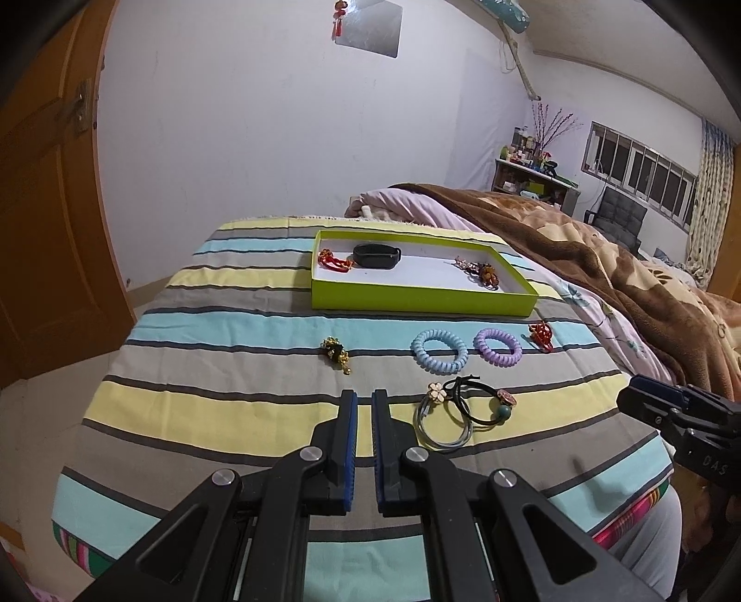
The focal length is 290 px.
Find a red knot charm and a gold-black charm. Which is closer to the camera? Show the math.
Red knot charm: pixel (541, 335), depth ≈ 29.2 cm
Gold-black charm: pixel (337, 354), depth ≈ 24.0 cm
Comparison: 24.0 < 29.2
Answer: gold-black charm
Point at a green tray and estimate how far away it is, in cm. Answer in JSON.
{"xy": [417, 301], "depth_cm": 29.9}
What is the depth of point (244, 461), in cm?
15.9
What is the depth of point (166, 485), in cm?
12.9
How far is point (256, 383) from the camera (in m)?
0.212
